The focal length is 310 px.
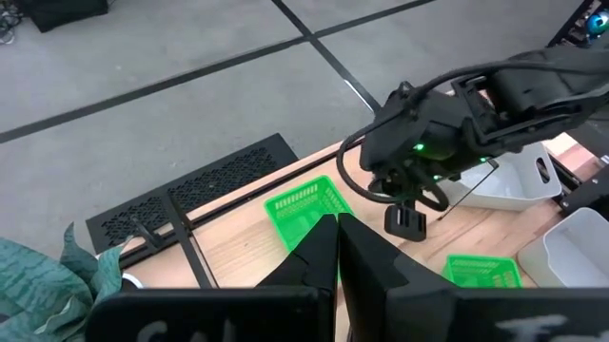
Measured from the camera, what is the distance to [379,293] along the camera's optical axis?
62 millimetres

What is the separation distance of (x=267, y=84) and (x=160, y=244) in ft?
5.230

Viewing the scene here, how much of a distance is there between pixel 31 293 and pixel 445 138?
450 mm

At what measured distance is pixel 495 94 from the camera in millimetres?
294

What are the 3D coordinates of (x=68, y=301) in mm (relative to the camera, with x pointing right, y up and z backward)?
(-265, -142, -338)

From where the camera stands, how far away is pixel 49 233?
4.442 ft

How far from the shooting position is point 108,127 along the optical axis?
66.25 inches

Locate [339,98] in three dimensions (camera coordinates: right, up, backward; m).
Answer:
(0.198, 0.474, -1.923)

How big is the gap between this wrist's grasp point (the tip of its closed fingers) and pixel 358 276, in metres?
0.033

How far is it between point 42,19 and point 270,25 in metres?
1.501

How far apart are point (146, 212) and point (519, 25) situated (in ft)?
10.333

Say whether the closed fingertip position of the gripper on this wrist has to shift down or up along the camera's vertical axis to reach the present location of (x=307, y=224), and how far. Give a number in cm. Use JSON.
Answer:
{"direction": "down", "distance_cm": 6.6}

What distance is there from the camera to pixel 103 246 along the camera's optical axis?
780mm

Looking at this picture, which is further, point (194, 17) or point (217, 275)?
point (194, 17)

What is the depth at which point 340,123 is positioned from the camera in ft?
5.940

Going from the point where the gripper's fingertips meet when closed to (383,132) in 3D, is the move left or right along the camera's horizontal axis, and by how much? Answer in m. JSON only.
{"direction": "right", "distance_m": 0.069}

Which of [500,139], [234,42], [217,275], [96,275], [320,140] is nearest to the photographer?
[500,139]

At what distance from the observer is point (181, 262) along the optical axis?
51.0cm

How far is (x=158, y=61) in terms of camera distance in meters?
1.992

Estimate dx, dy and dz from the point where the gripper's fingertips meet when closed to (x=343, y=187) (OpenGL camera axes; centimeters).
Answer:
(5.6, -0.5, -45.2)

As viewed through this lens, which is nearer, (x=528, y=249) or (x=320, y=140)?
(x=528, y=249)

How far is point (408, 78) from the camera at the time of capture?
6.859 ft

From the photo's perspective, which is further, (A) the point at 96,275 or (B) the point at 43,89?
(B) the point at 43,89

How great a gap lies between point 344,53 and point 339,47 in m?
0.072

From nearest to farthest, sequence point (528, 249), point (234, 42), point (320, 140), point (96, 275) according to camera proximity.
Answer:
point (96, 275), point (528, 249), point (320, 140), point (234, 42)

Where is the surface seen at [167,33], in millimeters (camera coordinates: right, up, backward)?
(-980, 989, -2147)

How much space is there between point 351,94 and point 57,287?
1.827 meters
